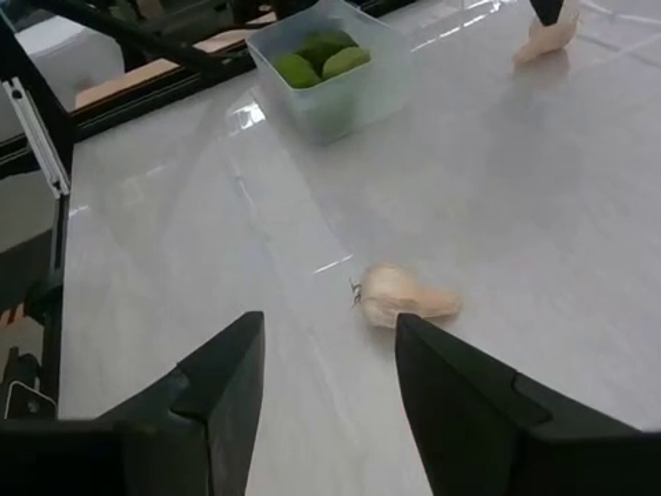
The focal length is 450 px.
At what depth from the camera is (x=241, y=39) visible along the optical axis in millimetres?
654

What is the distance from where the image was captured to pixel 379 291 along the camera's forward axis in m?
0.27

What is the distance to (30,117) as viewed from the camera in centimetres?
50.1

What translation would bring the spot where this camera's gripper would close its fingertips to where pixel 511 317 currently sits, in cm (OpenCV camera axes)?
(11.1, 2.4, 18.0)

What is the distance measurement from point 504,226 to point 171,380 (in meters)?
0.31

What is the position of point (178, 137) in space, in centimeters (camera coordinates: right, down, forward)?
(-18.3, -13.3, 52.6)

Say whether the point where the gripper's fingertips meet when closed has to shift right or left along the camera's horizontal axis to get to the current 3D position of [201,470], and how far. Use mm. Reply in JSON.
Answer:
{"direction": "left", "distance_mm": 17}

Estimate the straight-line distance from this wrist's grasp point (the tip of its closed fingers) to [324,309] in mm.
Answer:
211

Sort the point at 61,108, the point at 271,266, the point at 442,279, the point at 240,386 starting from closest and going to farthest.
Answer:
the point at 240,386, the point at 442,279, the point at 271,266, the point at 61,108

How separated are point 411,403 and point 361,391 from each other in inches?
7.28

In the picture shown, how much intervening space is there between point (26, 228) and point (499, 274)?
2257 mm

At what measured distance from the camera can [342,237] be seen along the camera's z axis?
363 millimetres

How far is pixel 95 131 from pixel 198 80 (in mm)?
154

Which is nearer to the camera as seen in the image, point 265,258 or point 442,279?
point 442,279

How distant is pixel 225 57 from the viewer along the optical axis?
1.962 ft

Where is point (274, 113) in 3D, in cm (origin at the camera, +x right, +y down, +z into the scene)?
(-6.5, -15.5, 51.5)

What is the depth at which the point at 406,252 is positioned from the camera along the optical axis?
0.34 meters

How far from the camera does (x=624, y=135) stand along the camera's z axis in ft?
1.25

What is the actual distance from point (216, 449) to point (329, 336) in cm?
24.4

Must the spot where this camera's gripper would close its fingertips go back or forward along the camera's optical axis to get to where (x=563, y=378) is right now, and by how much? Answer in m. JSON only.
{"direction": "forward", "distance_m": 0.149}

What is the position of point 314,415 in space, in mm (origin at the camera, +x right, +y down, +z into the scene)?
(-10, 100, 268)

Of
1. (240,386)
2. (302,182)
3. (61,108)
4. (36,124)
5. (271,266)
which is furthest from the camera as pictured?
(61,108)

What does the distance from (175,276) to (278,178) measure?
137 millimetres

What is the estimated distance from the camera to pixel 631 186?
13.51 inches

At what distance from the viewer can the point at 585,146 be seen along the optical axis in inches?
14.97
